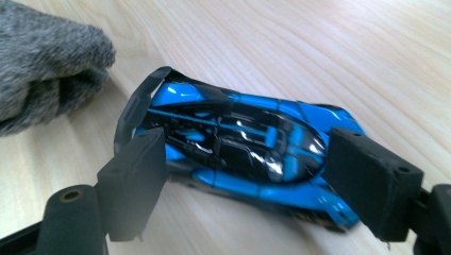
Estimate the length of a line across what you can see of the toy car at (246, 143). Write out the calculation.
Actual size ≈ 6.2 cm
Edge pixels: (231, 195), (261, 97)
Apparent size = √((261 − 231)² + (195 − 97)²) = 102 px
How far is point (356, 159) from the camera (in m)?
0.078
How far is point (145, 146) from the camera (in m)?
0.078
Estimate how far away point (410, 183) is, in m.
0.064
